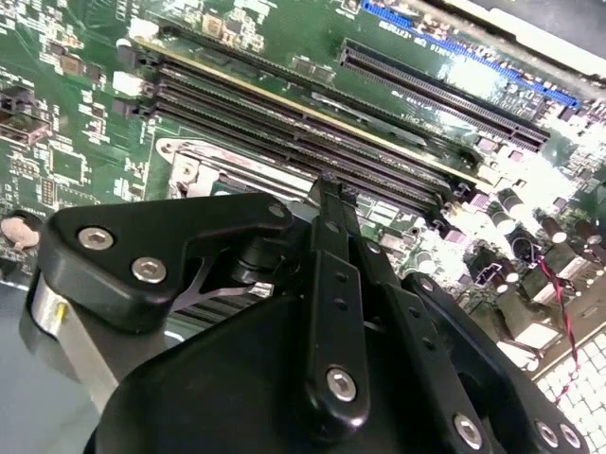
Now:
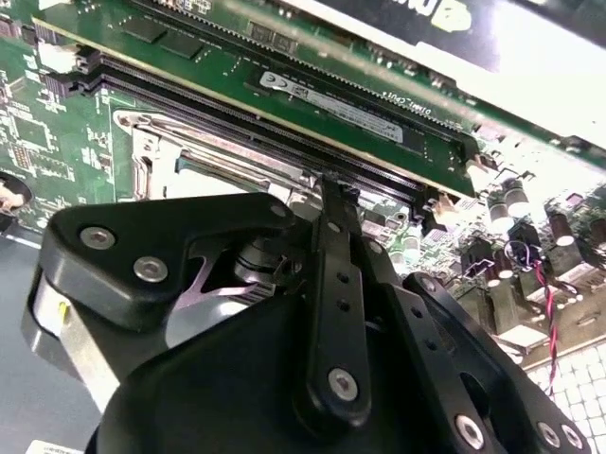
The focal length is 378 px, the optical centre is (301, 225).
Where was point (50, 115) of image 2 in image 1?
[92, 147]
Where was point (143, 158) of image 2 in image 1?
[178, 184]
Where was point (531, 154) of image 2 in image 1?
[522, 163]
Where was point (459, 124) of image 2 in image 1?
[463, 139]
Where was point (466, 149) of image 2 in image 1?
[473, 156]
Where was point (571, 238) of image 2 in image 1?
[564, 235]
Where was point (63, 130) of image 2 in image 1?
[101, 161]
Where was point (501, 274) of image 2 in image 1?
[508, 278]
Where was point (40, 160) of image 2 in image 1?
[68, 194]
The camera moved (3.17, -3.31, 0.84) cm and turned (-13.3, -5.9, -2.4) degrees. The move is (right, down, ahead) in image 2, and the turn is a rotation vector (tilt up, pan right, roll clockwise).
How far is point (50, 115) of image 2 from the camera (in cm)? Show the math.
In image 1: (92, 147)
Lens distortion: small
Without the rotation = (92, 147) rotated by (13.3, 5.9, 2.4) degrees = (131, 47)
Disparity in x = 131 - 50 = 81 px
Pixels from centre = 131 - 301 = -170 px
Depth = (focal length × move right - pixels from centre × move ahead) / disparity = (378 × 3.17 - (-170) × 0.84) / 81 = (1198.26 - (-142.8)) / 81 = 1341.06 / 81 = 16.6 cm
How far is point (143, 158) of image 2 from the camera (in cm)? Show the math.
In image 1: (178, 184)
Lens distortion: small
Without the rotation = (178, 184) rotated by (13.3, 5.9, 2.4) degrees = (218, 89)
Disparity in x = 218 - 143 = 75 px
Pixels from centre = 218 - 301 = -83 px
Depth = (focal length × move right - pixels from centre × move ahead) / disparity = (378 × 3.17 - (-83) × 0.84) / 75 = (1198.26 - (-69.72)) / 75 = 1267.98 / 75 = 16.9 cm
